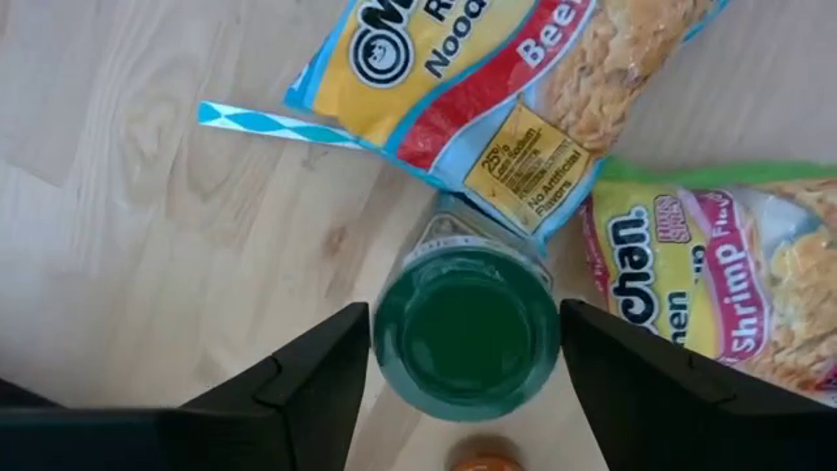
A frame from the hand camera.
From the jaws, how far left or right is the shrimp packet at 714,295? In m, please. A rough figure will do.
0.09 metres to the right

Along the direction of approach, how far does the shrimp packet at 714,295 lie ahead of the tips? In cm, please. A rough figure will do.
~4 centimetres

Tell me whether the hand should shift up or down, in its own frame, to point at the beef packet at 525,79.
up

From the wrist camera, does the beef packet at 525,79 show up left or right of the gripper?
right

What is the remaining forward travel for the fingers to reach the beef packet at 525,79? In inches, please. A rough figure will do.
~2 inches

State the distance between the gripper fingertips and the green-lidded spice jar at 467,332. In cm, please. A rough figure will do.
~2 centimetres

